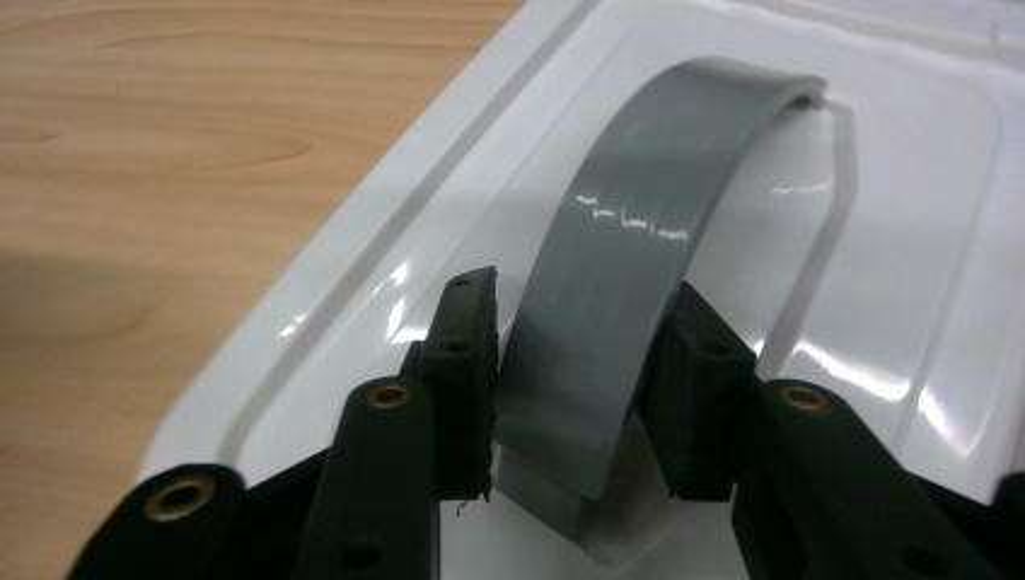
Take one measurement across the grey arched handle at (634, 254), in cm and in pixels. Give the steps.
Physical size: about 2.2 cm
Edge pixels: (556, 212), (679, 279)
Size in the image = sqrt((679 - 556)^2 + (279 - 212)^2) = 140 px
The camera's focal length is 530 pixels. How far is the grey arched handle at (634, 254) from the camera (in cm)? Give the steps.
Distance from the camera = focal length * physical size / size in the image = 530 * 2.2 / 140 = 8.3 cm
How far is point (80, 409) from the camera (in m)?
0.135
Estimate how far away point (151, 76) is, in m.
0.194
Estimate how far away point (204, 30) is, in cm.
20.3
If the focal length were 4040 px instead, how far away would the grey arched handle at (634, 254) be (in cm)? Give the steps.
Distance from the camera = focal length * physical size / size in the image = 4040 * 2.2 / 140 = 63.5 cm
